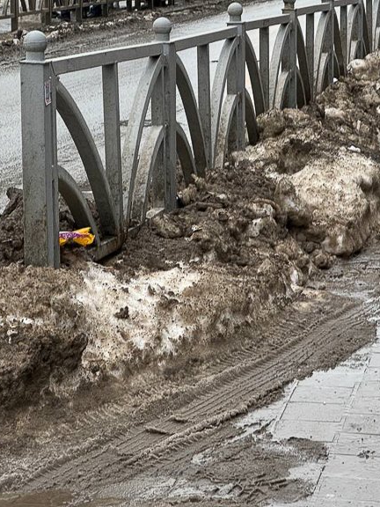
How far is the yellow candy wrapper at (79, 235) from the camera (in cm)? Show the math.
Edge pixels: (58, 241), (95, 235)
Actual span ~ 18.2 cm
Span in pixels = sqrt((95 - 58)**2 + (241 - 235)**2) = 37 px
Focal length ~ 1240 px
Distance from the camera = focal length * actual span / span in pixels = 1240 * 18.2 / 37 = 609.9 cm
